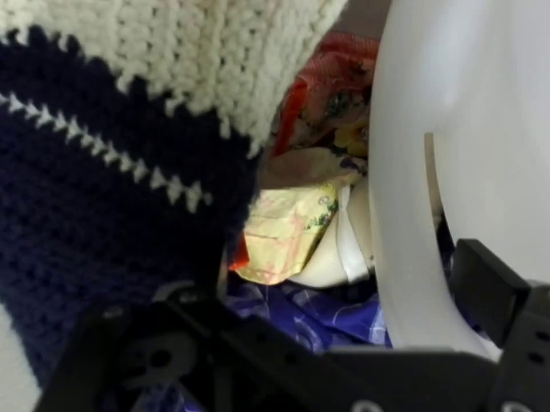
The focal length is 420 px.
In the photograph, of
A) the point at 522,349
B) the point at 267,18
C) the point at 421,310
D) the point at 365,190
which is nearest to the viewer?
the point at 522,349

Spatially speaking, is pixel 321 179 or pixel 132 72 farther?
pixel 321 179

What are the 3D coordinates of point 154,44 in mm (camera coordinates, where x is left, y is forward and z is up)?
(37, 127, 49)

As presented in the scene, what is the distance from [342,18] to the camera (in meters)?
0.27

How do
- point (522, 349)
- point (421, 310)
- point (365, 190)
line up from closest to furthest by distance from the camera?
point (522, 349)
point (421, 310)
point (365, 190)

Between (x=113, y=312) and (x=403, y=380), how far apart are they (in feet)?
0.23

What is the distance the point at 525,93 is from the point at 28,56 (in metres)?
0.18

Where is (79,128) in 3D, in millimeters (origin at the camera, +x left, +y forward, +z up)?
(67, 142, 27)

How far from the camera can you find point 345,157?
260mm

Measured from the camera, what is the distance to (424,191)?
177 millimetres

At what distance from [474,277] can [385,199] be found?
0.05 metres

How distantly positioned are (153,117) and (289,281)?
16.8 cm

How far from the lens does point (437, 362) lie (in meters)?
0.09

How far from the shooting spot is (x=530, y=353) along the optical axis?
0.09 meters

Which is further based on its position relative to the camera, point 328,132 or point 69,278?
point 328,132

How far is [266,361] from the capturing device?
8.4cm

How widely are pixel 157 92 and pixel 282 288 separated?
17.4 centimetres

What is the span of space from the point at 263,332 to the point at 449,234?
12.5cm

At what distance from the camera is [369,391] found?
74mm

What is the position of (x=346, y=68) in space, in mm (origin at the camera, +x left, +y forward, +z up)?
(-48, 284, 92)

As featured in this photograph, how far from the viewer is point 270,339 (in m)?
0.09

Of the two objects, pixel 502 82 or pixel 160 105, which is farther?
pixel 502 82

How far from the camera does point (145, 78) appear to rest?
131 millimetres
